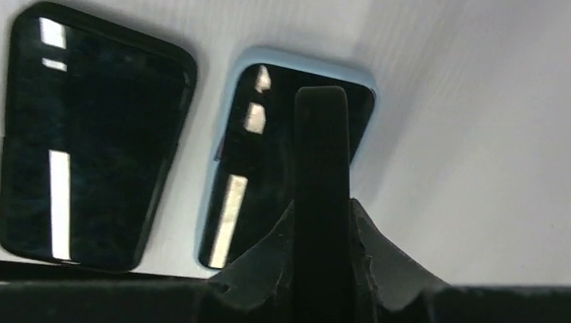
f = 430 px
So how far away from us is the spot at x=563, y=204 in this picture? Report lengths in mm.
287 millimetres
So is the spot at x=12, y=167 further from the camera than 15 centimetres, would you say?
yes
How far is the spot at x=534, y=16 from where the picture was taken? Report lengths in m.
0.199 metres
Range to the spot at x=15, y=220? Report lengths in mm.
241 millimetres
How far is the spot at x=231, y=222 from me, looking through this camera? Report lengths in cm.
25.3 centimetres
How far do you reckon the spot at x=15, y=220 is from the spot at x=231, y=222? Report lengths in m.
0.113 metres
